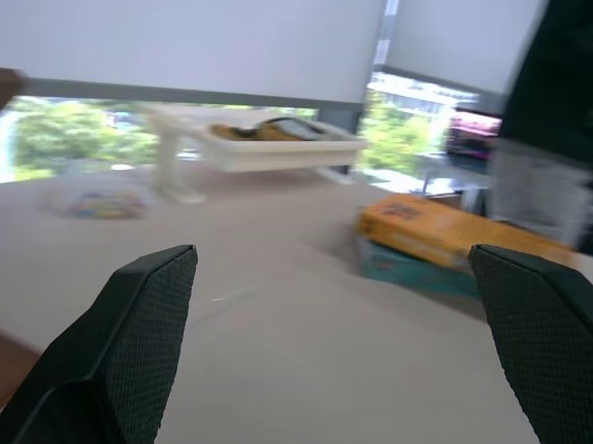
Need depth of the point at [350, 279] from the camera. Measure in inches. Answer: 17.2 inches.
What is the distance between the camera and the point at [419, 202], in inches? Answer: 21.2 inches.
What depth does the camera see the point at [171, 152] at, in inches? Answer: 22.8 inches.
Can you estimate how far the point at [547, 433] is from the point at [171, 152], in inches? Answer: 22.5 inches.
